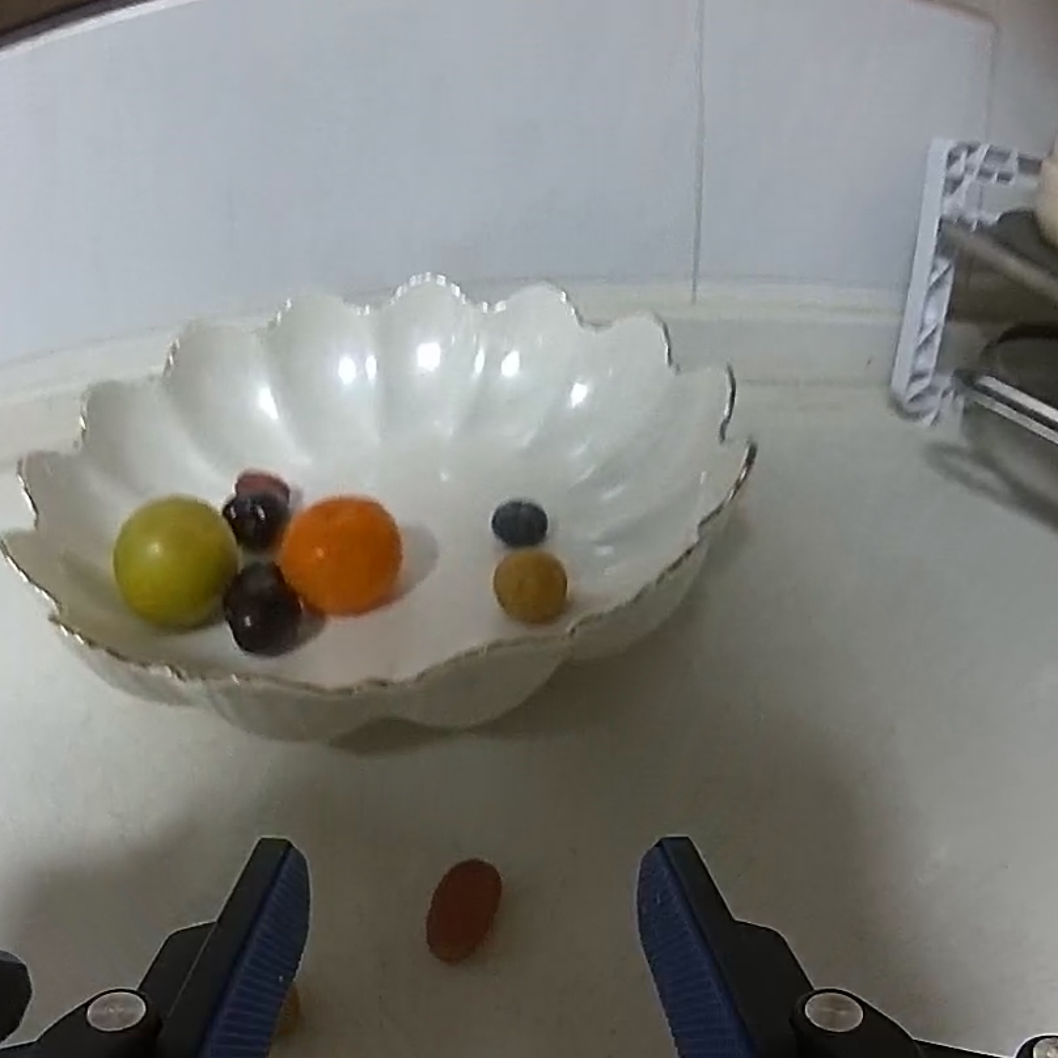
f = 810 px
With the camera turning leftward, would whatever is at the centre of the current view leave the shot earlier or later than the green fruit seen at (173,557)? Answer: earlier
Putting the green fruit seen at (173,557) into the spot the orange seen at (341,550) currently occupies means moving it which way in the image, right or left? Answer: right
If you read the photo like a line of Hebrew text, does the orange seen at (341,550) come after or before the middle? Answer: after
